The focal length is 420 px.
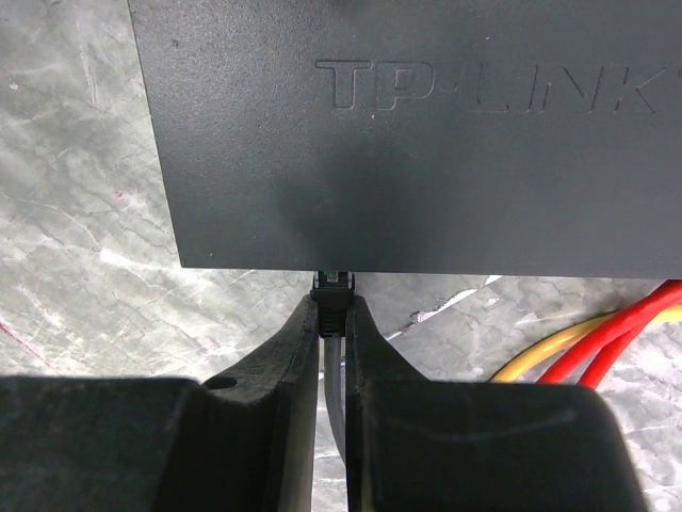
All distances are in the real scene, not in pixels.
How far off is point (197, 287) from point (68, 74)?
0.250 ft

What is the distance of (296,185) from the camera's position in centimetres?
11.1

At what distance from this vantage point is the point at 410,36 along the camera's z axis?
95 millimetres

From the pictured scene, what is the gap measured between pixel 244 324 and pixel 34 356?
0.294 feet

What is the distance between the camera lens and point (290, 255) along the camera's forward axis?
0.121 m

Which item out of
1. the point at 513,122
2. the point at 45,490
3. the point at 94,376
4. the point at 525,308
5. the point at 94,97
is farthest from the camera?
the point at 94,376

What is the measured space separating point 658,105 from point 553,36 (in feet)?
0.102

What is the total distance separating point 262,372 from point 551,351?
11.9 cm

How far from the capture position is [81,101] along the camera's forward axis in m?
0.125

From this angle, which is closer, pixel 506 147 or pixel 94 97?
pixel 506 147

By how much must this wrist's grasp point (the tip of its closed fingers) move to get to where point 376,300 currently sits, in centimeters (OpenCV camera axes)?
(1.5, -0.2, 0.2)

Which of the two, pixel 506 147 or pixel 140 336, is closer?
pixel 506 147

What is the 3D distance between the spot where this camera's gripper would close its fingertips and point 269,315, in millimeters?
25

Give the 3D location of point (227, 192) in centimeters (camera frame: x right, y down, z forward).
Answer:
(-3.2, -1.6, 11.2)

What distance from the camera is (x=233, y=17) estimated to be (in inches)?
3.65

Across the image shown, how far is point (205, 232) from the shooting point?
11.8 centimetres

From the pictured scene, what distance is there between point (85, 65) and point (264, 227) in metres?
0.071

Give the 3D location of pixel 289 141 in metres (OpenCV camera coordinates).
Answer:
(-0.015, -0.028, 0.106)

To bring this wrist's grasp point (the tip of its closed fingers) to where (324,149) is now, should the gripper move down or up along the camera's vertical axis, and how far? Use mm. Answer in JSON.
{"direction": "up", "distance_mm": 45}

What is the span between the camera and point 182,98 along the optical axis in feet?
0.330

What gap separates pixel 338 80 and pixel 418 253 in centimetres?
5.1

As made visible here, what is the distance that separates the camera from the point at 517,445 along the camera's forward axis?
0.099ft

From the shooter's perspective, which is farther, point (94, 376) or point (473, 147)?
point (94, 376)

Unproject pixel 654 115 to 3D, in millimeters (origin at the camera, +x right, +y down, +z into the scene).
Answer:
(73, -33, 99)

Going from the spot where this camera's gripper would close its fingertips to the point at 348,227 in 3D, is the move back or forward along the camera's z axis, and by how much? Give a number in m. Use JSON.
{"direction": "back", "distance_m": 0.032}

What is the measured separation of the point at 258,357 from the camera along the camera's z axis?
0.288 feet

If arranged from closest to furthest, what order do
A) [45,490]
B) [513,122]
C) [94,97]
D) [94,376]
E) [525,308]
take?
[45,490] < [513,122] < [94,97] < [525,308] < [94,376]
